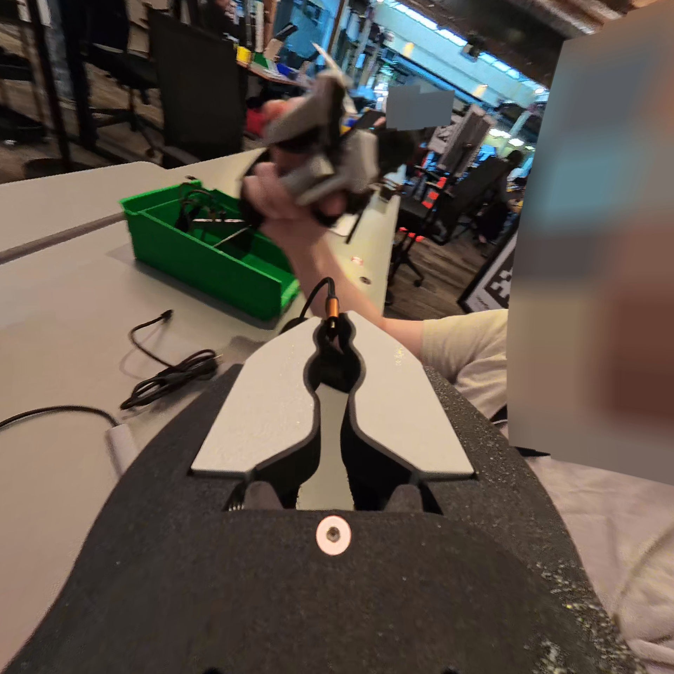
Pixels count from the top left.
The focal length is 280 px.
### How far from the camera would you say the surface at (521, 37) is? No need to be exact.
432 cm.

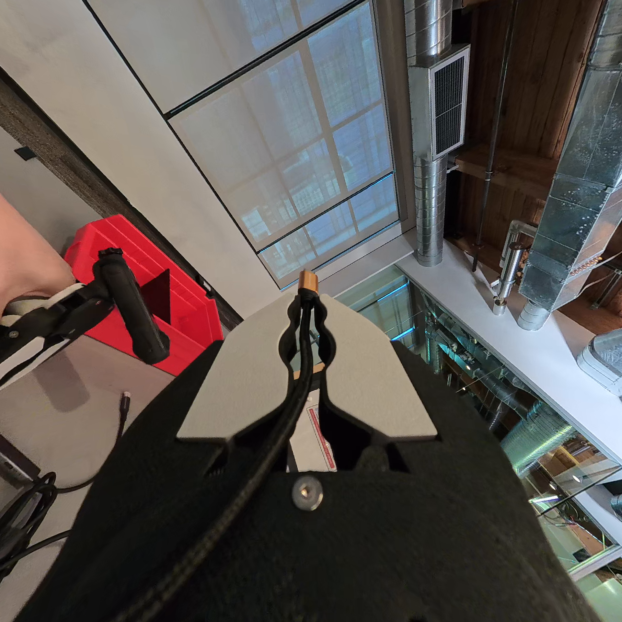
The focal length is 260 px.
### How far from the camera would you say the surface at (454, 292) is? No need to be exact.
319 cm.

